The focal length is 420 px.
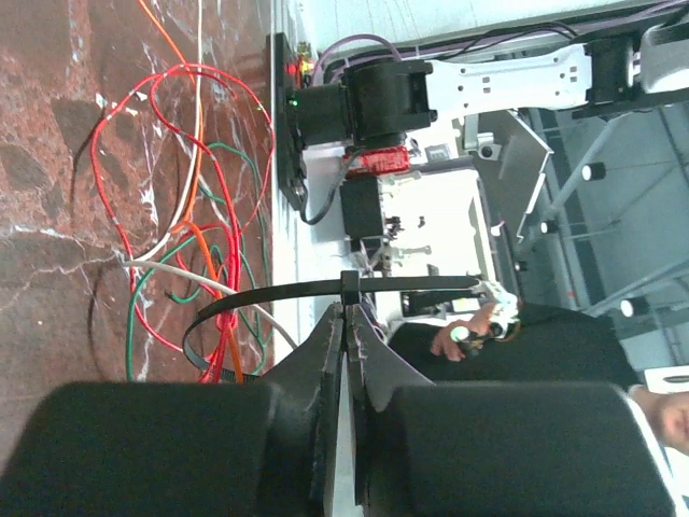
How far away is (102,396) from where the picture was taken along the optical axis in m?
0.034

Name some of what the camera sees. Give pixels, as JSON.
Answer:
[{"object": "wires", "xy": [193, 162]}, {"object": "zip tie", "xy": [269, 293]}]

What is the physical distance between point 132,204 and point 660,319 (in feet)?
13.091

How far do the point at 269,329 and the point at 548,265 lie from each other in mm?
4791

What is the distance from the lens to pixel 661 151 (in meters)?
3.111

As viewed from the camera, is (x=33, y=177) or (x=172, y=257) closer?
(x=33, y=177)

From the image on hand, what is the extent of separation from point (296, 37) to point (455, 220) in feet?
10.992

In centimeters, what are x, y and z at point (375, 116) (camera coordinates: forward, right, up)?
(41.5, 2.9, 14.2)

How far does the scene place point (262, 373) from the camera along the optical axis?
0.311 m

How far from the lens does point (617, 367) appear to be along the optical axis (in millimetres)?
833

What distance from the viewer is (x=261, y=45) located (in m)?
0.408

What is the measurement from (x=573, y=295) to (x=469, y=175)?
1.646 m

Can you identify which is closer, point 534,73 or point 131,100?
point 131,100

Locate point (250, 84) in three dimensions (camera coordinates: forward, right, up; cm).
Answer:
(36.0, -8.2, 15.1)

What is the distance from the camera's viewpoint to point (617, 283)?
12.108ft

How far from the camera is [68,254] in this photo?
14.2 centimetres

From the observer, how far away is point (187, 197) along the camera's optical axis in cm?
23.0

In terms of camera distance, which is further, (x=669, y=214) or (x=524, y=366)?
(x=669, y=214)
